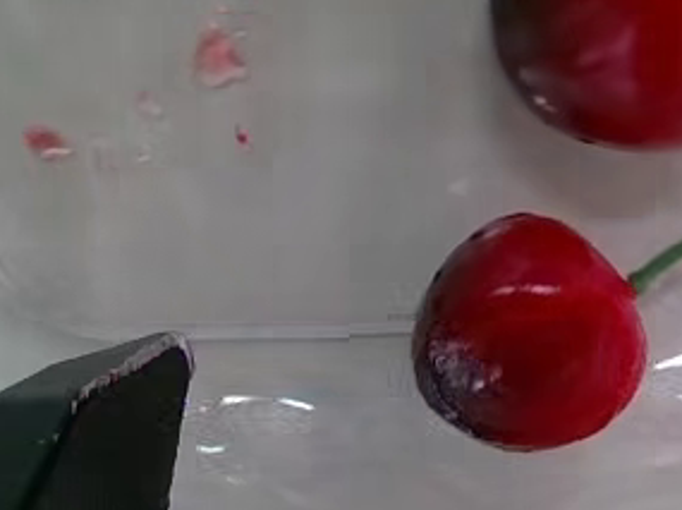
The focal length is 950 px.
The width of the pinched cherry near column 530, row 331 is 0.026 m.
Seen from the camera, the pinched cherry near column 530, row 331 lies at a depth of 0.103 m.
